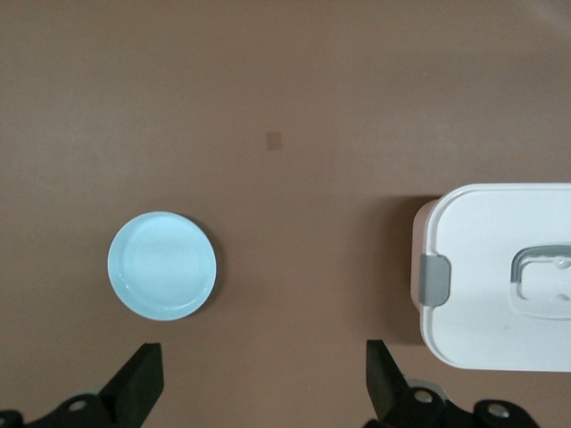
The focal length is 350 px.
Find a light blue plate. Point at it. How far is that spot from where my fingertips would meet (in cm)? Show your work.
Where the fingertips would meet: at (266, 348), depth ~ 16.4 cm
Light blue plate: at (161, 260), depth ~ 59.1 cm
Ahead = object depth - fingertip depth = 59.1 - 16.4 = 42.7 cm
Right of the fingertips ~ -20.6 cm
Down from the fingertips ~ 1.1 cm
Distance = sqrt(ahead**2 + right**2 + down**2) = sqrt(42.7**2 + (-20.6)**2 + 1.1**2) = 47.4 cm
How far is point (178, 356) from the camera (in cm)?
61.0
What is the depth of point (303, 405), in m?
0.609
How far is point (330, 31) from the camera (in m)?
0.550
